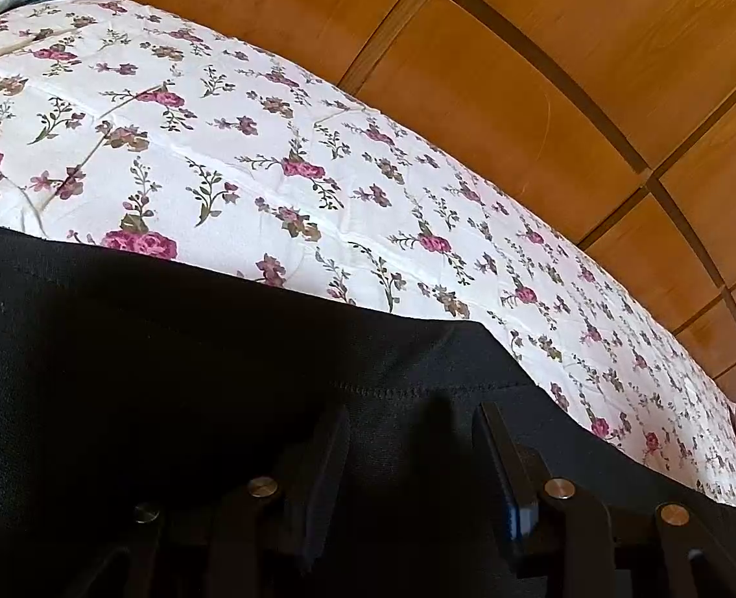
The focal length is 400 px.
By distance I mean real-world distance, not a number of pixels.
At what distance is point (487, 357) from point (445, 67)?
1.124ft

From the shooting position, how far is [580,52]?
13.08 inches

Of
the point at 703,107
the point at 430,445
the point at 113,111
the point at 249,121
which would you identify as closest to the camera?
the point at 430,445

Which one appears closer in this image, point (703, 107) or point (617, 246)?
point (703, 107)

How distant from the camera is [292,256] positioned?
17.7 cm

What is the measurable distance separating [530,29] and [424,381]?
0.39 metres

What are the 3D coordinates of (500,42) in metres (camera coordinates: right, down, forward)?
(0.133, -0.274, 0.341)

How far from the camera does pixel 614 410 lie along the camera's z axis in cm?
26.1

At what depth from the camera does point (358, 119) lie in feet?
1.06

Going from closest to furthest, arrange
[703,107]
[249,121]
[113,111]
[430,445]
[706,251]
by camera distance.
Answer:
[430,445]
[113,111]
[249,121]
[703,107]
[706,251]

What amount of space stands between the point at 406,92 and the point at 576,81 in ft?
0.65

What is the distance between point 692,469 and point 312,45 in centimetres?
61.0

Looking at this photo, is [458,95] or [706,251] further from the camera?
[706,251]

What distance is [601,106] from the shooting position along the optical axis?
1.226ft

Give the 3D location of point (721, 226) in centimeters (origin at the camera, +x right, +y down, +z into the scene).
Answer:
(58.4, -12.7, 46.2)

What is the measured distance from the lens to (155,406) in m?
0.09

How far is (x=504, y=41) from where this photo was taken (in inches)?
13.39

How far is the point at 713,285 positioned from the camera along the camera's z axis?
55.3 cm

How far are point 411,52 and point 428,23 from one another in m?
0.04

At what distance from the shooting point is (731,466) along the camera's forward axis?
0.42 meters

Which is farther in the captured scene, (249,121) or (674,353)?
(674,353)

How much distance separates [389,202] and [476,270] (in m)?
0.08

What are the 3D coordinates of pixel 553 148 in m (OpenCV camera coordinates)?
(0.221, -0.186, 0.423)
